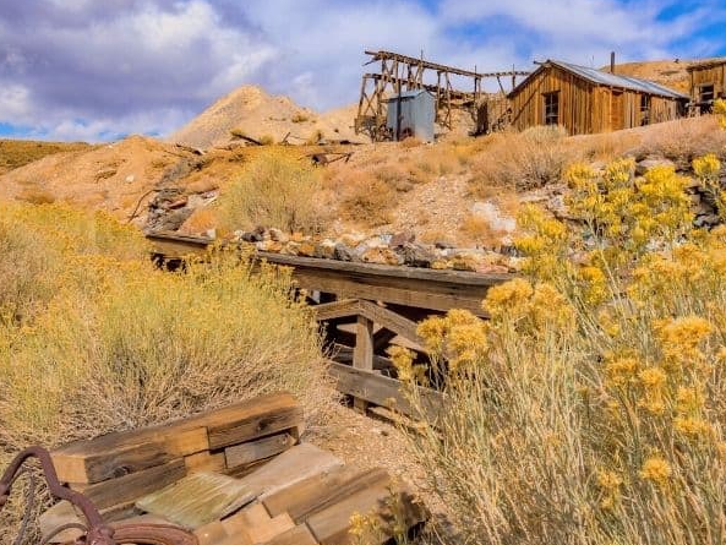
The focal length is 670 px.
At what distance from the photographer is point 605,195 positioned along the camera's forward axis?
303cm

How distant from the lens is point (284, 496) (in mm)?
3584

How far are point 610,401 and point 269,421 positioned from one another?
282 centimetres

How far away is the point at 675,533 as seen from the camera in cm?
122

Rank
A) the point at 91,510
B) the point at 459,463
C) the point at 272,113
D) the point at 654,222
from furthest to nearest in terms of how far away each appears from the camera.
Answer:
the point at 272,113 → the point at 654,222 → the point at 459,463 → the point at 91,510

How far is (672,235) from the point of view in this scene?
8.01 feet

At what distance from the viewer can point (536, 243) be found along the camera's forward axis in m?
2.40

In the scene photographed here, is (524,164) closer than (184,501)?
No

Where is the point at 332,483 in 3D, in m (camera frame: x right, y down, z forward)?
(-0.16, 1.12, 3.63)

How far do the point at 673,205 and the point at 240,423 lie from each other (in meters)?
2.70

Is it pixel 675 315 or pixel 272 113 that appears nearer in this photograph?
pixel 675 315

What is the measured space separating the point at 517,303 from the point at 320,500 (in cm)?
195

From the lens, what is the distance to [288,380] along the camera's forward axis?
16.5 feet

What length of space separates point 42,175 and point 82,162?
1.46 meters

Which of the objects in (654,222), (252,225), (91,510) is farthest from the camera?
(252,225)

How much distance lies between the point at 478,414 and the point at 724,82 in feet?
86.5

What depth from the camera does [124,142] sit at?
26.5 meters

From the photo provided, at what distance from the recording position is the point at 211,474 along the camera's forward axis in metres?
3.85

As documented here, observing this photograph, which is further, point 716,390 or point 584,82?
point 584,82

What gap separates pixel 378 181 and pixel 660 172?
11.9 meters

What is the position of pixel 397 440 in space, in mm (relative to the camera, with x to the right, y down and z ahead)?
(264, 1278, 5150)

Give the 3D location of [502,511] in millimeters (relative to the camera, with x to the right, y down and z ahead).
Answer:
(420, 717, 2015)

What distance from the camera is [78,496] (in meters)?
1.43
